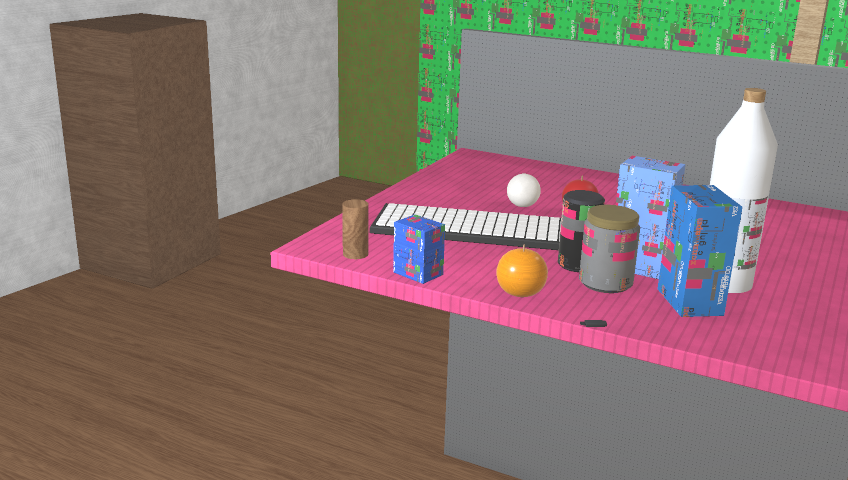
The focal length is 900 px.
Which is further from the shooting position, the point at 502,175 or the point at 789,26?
the point at 789,26

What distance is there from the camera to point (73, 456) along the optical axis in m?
2.402

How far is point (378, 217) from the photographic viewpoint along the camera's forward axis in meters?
1.633

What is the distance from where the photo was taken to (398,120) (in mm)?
4458

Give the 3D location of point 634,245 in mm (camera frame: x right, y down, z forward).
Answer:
(321, 8, 1367)

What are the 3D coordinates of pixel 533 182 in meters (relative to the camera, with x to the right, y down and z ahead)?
(0.210, -0.110, 1.717)

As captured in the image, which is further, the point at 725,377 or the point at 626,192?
the point at 626,192

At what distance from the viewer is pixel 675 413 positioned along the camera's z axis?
209.4 cm

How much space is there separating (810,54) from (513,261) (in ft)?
6.141

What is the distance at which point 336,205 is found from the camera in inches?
169.57

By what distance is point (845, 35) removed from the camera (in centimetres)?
319.1

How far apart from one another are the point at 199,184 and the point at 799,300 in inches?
102.07

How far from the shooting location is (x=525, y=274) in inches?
52.18

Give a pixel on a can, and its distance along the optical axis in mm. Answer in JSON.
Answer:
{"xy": [575, 226], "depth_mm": 1431}

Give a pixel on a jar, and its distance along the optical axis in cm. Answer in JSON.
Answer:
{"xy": [609, 248], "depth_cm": 135.6}

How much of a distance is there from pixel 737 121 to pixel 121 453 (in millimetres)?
1841

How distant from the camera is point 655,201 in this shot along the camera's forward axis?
1404 millimetres

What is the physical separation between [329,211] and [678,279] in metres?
3.023

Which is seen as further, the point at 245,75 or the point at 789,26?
the point at 245,75
